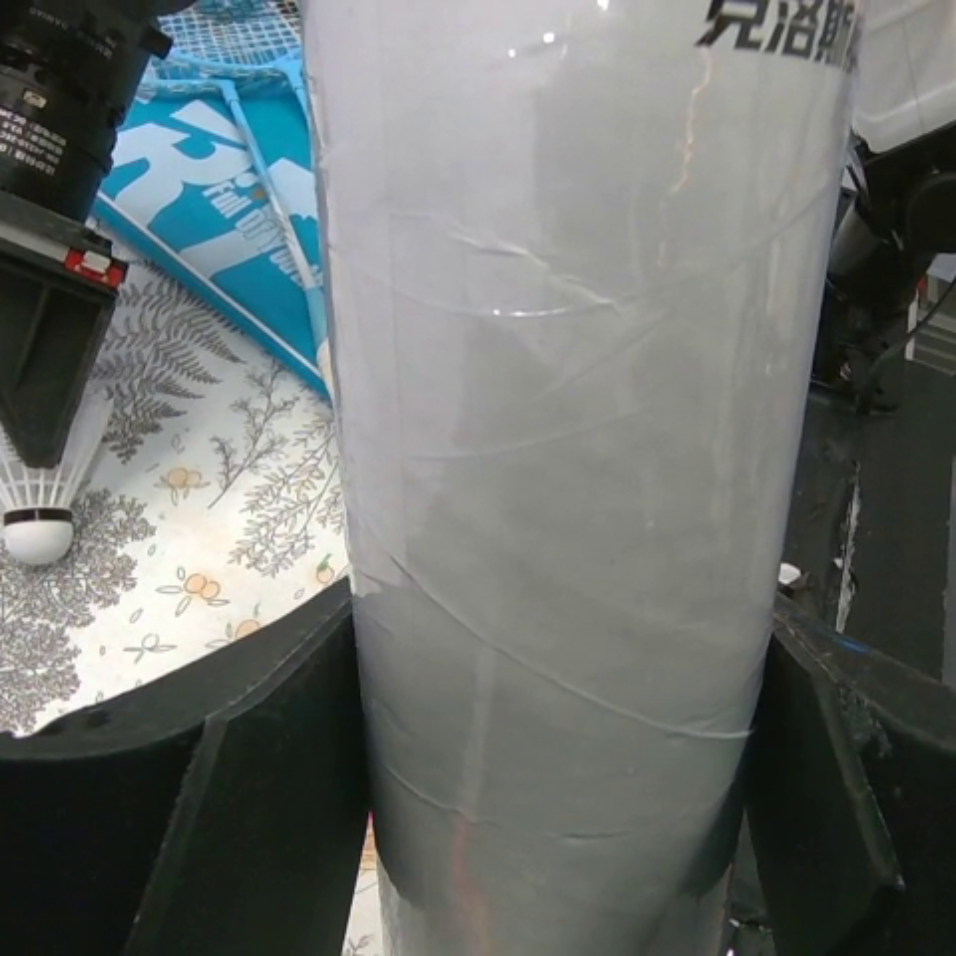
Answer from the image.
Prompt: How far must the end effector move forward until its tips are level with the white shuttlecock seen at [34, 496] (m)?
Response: 0.134 meters or so.

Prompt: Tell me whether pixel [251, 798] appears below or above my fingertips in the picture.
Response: In the picture, pixel [251, 798] is below the fingertips.

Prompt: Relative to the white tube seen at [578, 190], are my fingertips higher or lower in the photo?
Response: The fingertips are lower in the photo.

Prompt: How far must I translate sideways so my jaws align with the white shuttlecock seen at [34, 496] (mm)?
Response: 238 millimeters to the left to line up with the white shuttlecock seen at [34, 496].

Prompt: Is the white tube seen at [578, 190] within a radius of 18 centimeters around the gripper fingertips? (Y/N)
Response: Y

